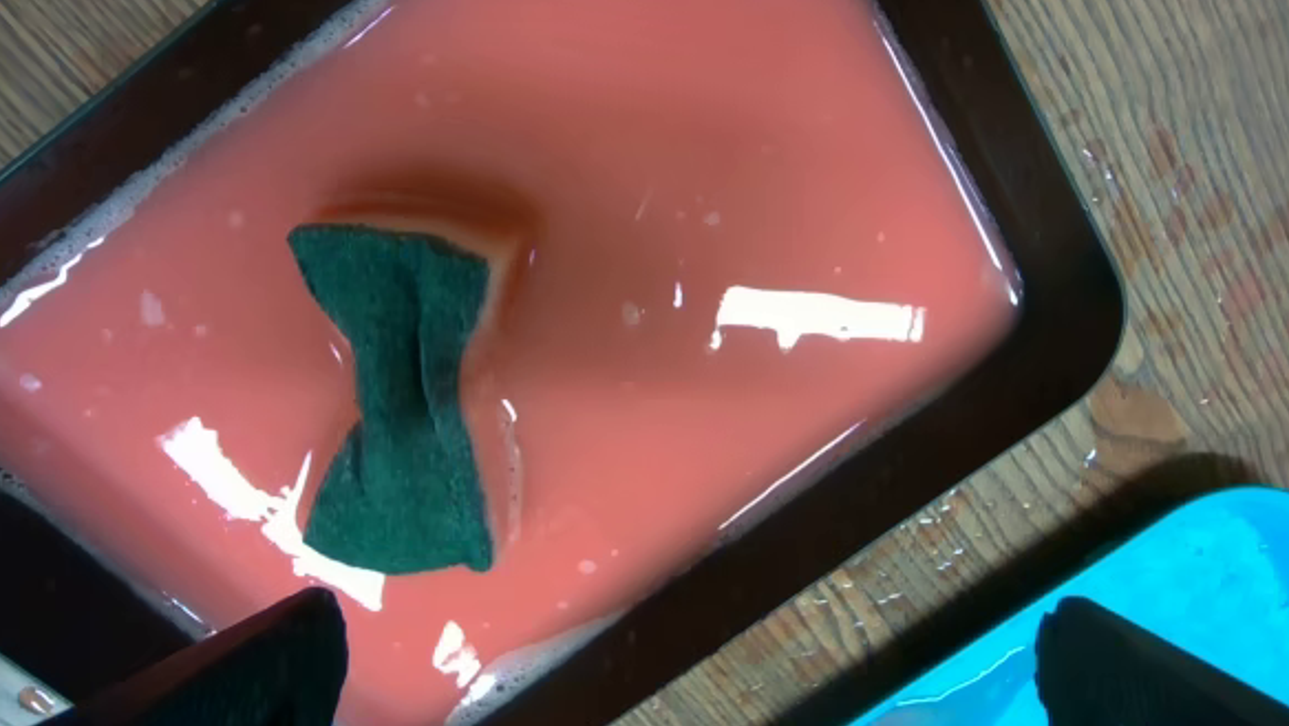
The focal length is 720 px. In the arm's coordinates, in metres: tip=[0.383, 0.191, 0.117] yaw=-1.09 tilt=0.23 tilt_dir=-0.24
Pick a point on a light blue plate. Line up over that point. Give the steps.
Light blue plate: pixel (1228, 579)
Where the gripper would land: (627, 378)
Gap right in the picture ≈ 0.222 m
Gap up in the picture ≈ -0.085 m
Picture right, in the arm's axes = (cos(yaw), sin(yaw)) = (cos(-1.09), sin(-1.09)) = (0.462, -0.887)
Picture up, in the arm's axes = (-sin(yaw), cos(yaw)) = (0.887, 0.462)
Move = gap right · picture right + gap up · picture up = 0.222 · (0.462, -0.887) + (-0.085) · (0.887, 0.462) = (0.027, -0.236) m
New position = tip + move = (0.383, 0.191) + (0.027, -0.236) = (0.410, -0.045) m
Length of the move = √(0.027² + (-0.236)²) = 0.238 m
Lined up to begin with (within 0.02 m)? 0.238 ≥ 0.02, so no
